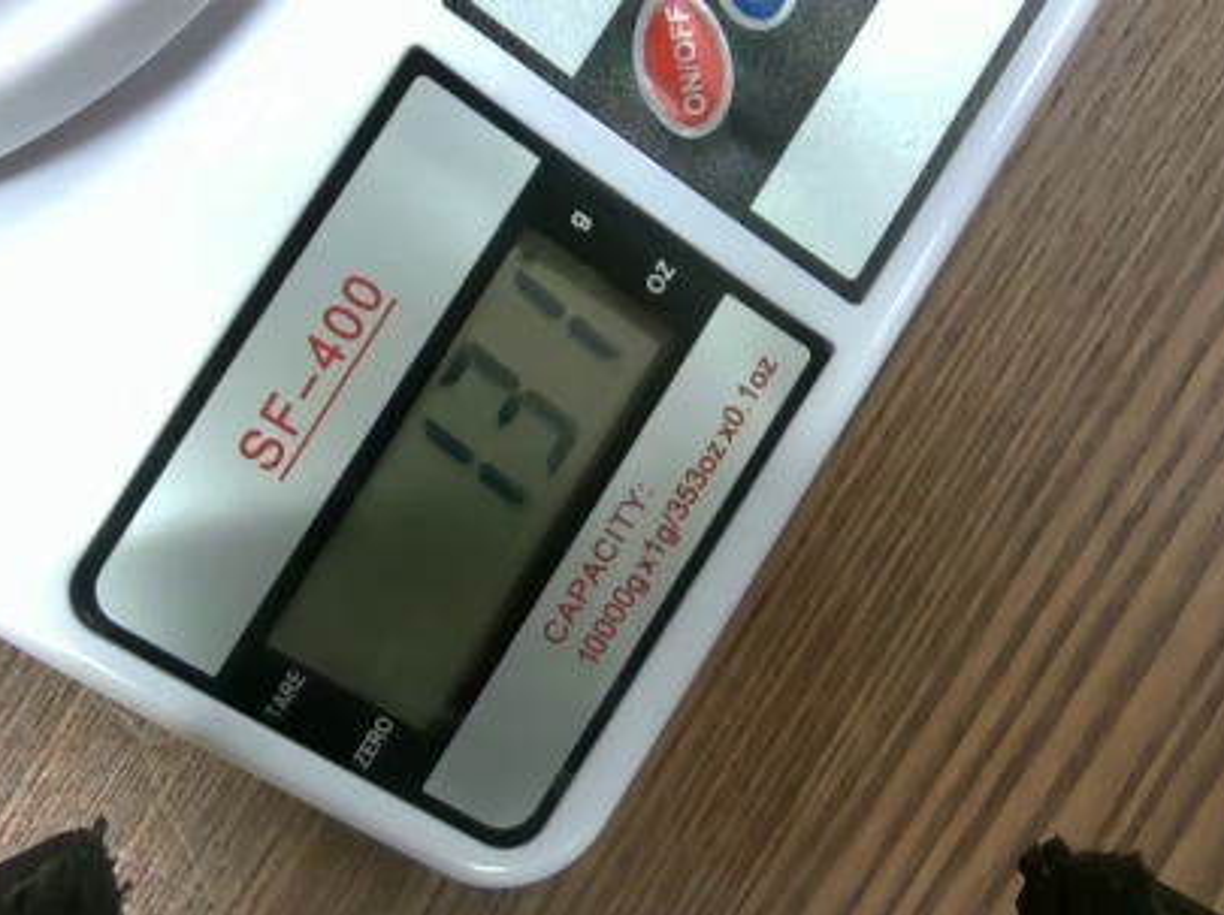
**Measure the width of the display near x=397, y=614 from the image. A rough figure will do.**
2 cm

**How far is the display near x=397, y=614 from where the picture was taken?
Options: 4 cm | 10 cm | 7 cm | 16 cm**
10 cm

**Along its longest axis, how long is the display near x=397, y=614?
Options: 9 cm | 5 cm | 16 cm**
5 cm

